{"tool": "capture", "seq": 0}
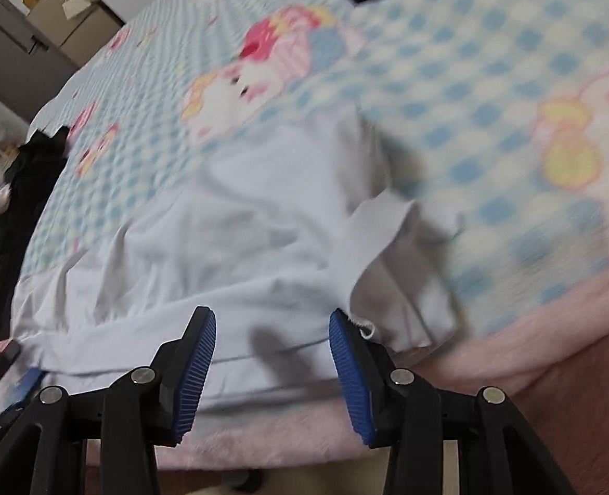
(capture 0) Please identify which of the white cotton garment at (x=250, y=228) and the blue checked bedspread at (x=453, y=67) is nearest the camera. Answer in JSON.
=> {"answer": "white cotton garment"}
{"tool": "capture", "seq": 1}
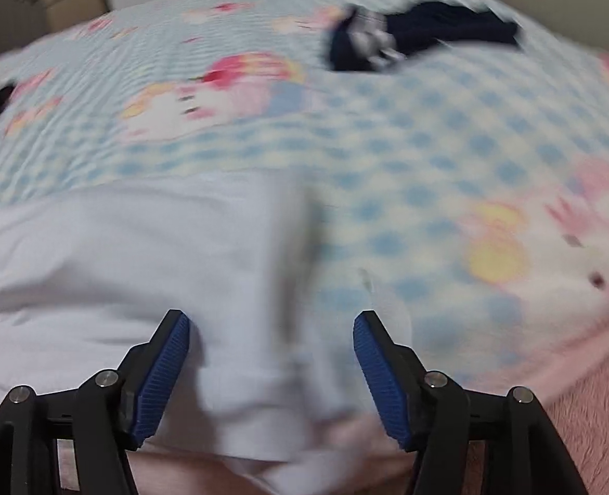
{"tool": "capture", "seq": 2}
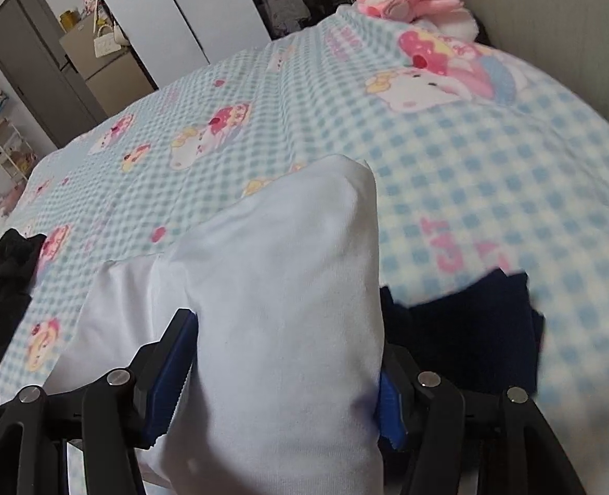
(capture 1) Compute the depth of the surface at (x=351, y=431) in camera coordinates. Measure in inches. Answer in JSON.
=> {"answer_in": 4.3}
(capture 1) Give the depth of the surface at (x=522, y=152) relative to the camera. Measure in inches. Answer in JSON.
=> {"answer_in": 6.1}
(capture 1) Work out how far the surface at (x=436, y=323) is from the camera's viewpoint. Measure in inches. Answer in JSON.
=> {"answer_in": 4.8}
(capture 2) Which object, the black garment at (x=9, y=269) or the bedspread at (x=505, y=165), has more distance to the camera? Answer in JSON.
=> {"answer": "black garment"}
